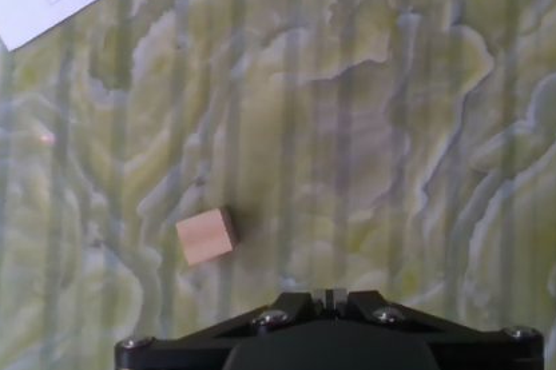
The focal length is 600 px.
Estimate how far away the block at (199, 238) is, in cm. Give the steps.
True size ≈ 3.4 cm
Edge pixels: (182, 244), (231, 227)
Apparent size = √((231 − 182)² + (244 − 227)²) = 52 px
Distance from the camera = focal length × true size / apparent size = 600 × 3.4 / 52 = 39.2 cm
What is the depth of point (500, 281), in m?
0.433
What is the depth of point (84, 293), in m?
0.423
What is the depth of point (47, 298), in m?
0.422
